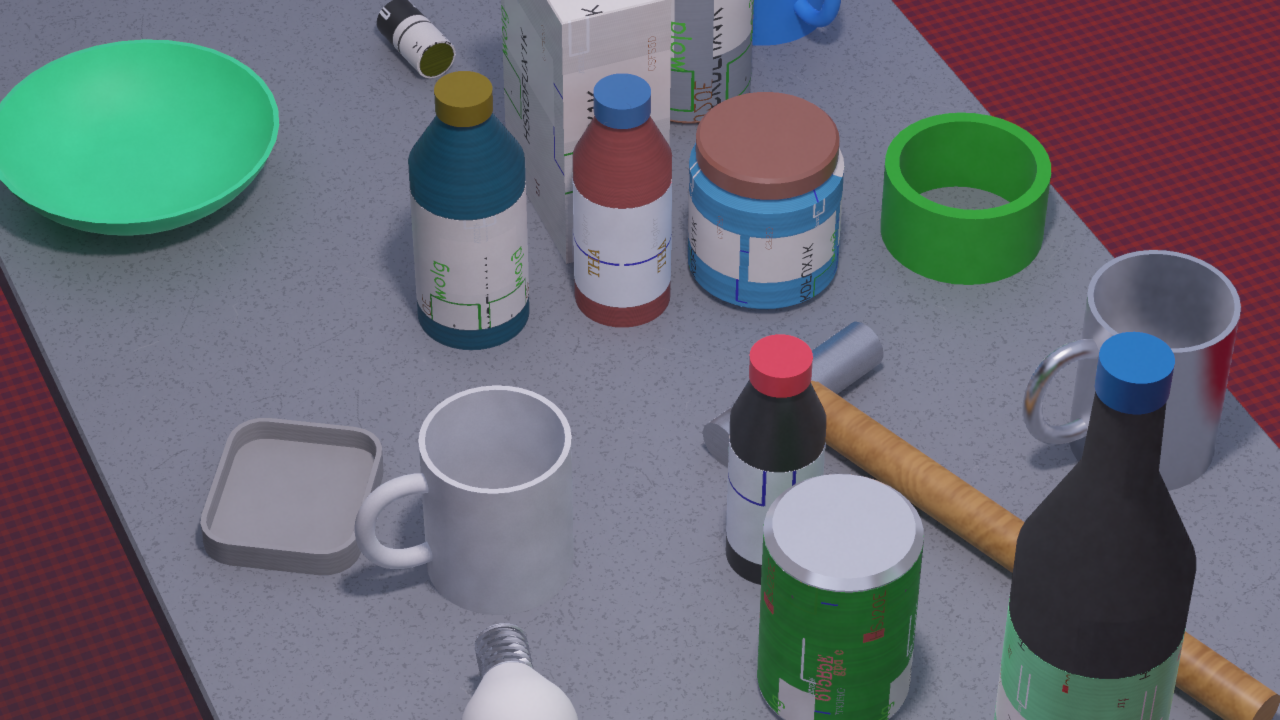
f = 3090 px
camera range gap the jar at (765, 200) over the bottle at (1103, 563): 0.37 m.
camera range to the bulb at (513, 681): 1.43 m.
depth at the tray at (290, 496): 1.58 m.
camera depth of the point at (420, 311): 1.67 m.
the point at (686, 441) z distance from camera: 1.62 m.
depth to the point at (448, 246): 1.62 m.
